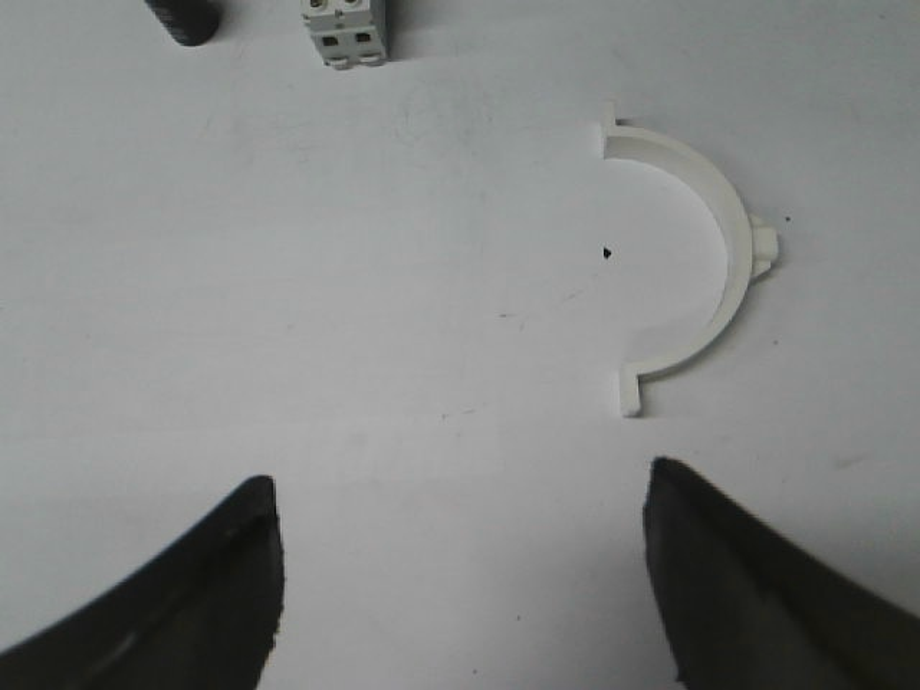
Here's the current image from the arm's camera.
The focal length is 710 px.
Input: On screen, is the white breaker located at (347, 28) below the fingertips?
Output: no
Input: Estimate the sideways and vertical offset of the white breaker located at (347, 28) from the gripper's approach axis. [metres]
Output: left 0.060 and up 0.087
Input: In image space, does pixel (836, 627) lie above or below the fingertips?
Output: below
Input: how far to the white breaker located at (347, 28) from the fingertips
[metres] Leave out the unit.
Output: 0.314
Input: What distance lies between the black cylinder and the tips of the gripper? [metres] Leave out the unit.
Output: 0.371
